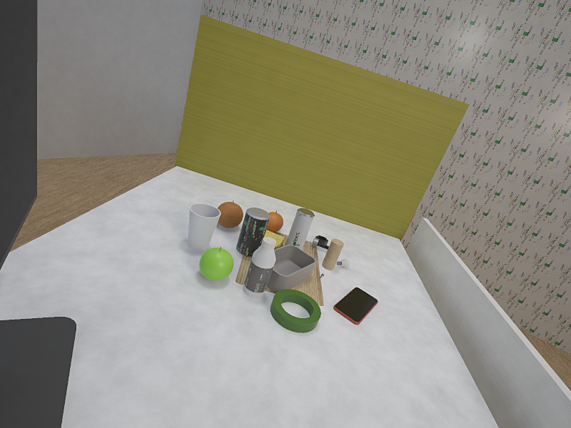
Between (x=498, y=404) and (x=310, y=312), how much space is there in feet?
1.424

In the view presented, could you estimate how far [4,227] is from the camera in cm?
39.0

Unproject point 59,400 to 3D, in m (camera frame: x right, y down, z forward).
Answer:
(-0.287, 0.237, 0.403)

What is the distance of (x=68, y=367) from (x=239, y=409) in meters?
0.248

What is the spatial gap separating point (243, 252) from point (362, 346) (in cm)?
37.3

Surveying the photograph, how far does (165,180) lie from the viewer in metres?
1.156

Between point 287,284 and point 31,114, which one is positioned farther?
point 287,284

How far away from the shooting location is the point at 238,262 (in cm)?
82.3

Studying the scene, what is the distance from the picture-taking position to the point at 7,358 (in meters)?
0.430

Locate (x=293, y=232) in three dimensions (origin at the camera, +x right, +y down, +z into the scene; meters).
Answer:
(0.024, 0.055, 0.924)

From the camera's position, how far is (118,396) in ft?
1.439

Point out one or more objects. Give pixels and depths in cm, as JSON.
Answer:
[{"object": "phone", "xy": [355, 305], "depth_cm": 79.1}, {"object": "can", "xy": [300, 227], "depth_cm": 91.1}, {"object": "cup", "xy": [201, 225], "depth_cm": 77.8}]

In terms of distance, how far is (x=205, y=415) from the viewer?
450mm

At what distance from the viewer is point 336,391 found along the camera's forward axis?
21.82 inches

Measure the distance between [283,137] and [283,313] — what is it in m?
0.780

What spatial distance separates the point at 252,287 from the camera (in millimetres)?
703

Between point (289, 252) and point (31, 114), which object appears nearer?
point (31, 114)

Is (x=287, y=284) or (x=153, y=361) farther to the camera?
(x=287, y=284)
